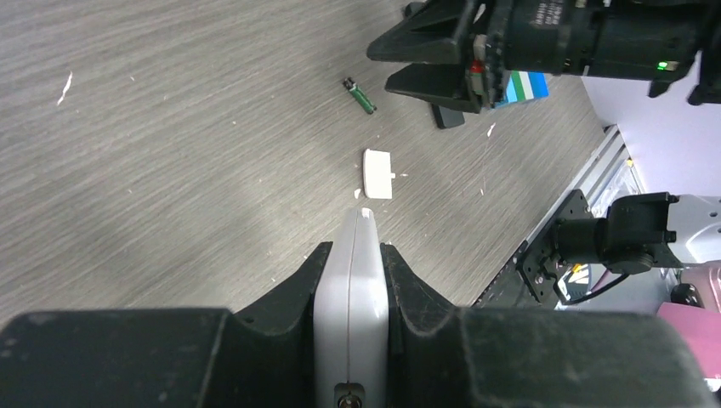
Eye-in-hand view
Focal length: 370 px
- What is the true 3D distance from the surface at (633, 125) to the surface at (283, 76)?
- 25.6 inches
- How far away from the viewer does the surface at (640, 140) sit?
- 26.1 inches
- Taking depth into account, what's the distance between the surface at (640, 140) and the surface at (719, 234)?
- 14.1 inches
